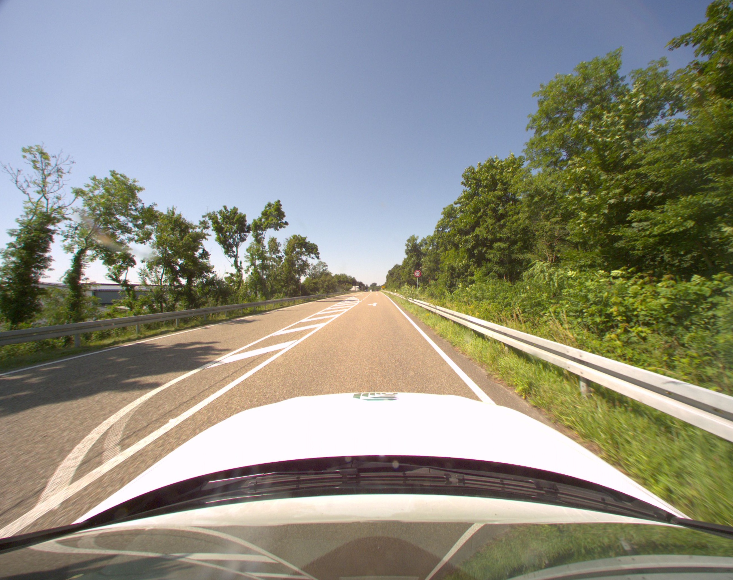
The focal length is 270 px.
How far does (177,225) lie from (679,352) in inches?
863

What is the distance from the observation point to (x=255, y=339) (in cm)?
851

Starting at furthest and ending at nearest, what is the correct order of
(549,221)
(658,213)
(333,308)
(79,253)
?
(333,308)
(549,221)
(79,253)
(658,213)

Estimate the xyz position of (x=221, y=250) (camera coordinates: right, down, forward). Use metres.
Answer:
(-18.69, -4.64, 34.18)

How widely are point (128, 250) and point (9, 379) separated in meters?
12.6

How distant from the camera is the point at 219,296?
2454cm

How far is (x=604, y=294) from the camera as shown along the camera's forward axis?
22.0 feet

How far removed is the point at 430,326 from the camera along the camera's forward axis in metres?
10.3

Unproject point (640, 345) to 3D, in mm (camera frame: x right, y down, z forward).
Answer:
(4852, 1014, 4954)

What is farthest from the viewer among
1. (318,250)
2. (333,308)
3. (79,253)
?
(318,250)

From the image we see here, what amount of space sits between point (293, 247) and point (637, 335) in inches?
1688

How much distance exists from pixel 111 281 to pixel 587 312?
2211 cm

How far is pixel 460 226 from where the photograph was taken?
22.3 m

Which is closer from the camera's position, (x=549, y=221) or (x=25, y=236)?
(x=25, y=236)

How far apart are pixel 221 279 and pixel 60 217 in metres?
14.0

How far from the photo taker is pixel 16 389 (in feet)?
14.9

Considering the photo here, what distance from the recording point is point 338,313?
56.5ft

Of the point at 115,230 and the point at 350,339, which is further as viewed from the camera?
the point at 115,230

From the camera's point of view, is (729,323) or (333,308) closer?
(729,323)

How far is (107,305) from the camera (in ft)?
46.6

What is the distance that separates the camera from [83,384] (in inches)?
184

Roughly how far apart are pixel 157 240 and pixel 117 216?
268 centimetres

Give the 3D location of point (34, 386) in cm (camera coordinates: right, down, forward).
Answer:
(-566, 162, 461)
